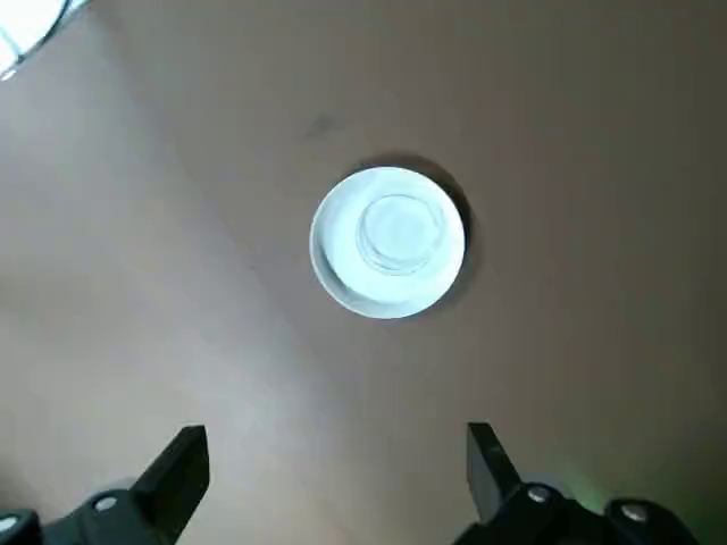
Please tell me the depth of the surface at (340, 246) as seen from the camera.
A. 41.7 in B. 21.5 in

B. 21.5 in

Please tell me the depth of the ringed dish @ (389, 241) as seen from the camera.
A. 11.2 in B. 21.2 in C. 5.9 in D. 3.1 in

B. 21.2 in

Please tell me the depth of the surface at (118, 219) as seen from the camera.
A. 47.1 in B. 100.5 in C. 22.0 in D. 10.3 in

C. 22.0 in

